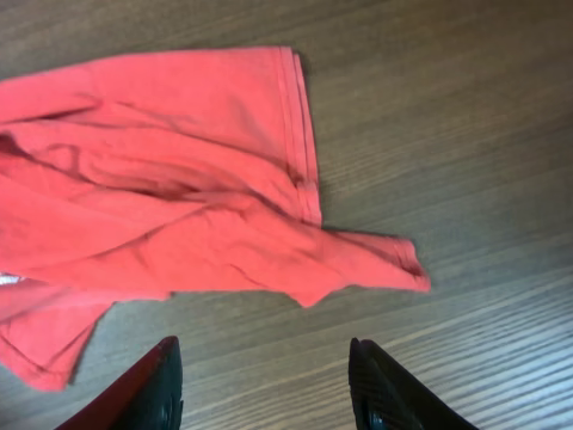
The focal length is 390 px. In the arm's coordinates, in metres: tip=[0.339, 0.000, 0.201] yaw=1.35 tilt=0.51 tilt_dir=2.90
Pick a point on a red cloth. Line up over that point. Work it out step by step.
Red cloth: at (106, 178)
Spot straight below the gripper: (272, 281)
Error right in the image ≈ -0.135 m
Error up in the image ≈ 0.079 m
Image right, in the arm's axes = (cos(yaw), sin(yaw)) = (cos(1.35), sin(1.35)) = (0.219, 0.976)
Image up, in the arm's axes = (-sin(yaw), cos(yaw)) = (-0.976, 0.219)
Move = error right × image right + error up × image up = -0.135 × (0.219, 0.976) + 0.079 × (-0.976, 0.219) = (-0.107, -0.114) m
New position = tip + move = (0.339, 0.000) + (-0.107, -0.114) = (0.232, -0.114) m
Length of the move = √((-0.107)² + (-0.114)²) = 0.156 m
Lined up before the move (within 0.02 m)? 0.156 ≥ 0.02, so no
